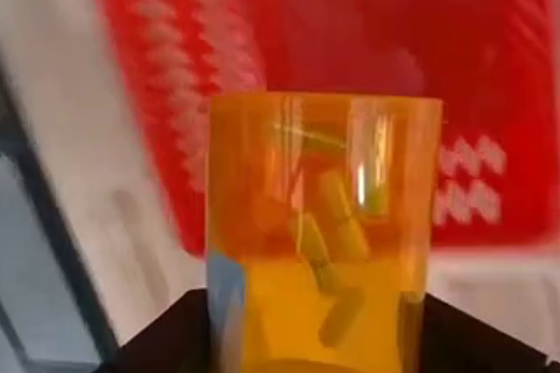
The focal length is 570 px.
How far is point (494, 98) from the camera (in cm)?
17.7
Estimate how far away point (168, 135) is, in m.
0.175
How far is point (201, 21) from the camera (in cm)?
18.4
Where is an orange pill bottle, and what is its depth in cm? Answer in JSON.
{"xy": [318, 311], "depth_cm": 8.5}
